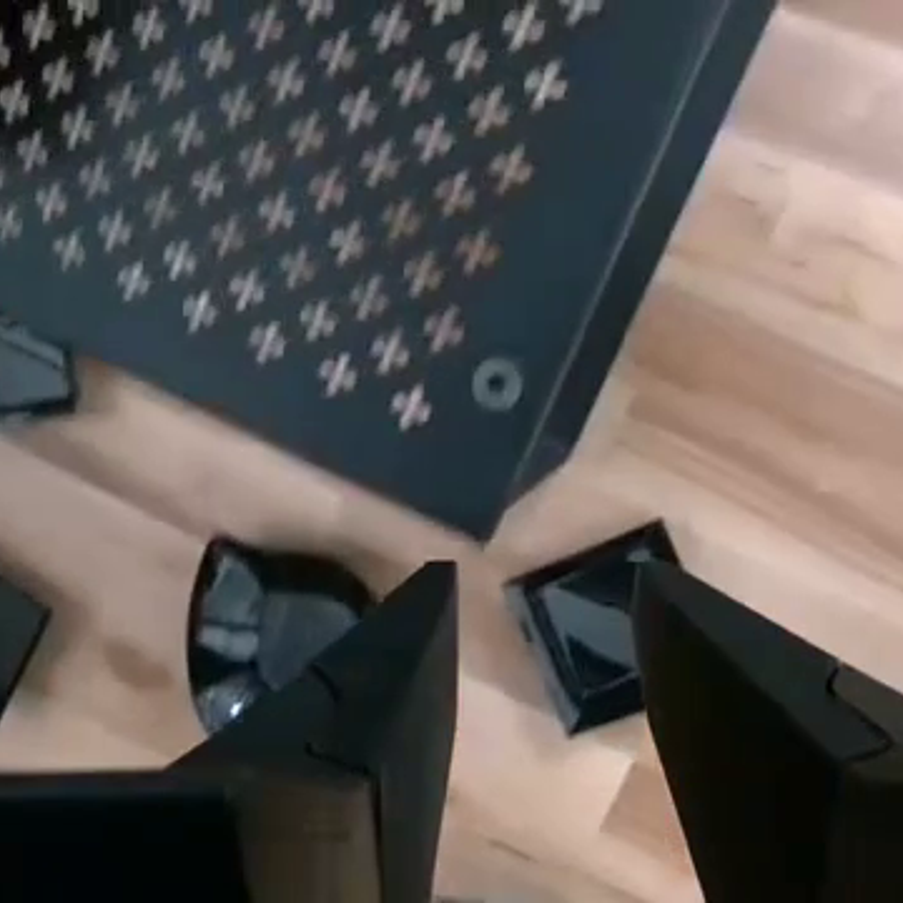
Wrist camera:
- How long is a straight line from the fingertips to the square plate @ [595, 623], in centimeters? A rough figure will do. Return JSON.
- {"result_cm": 20}
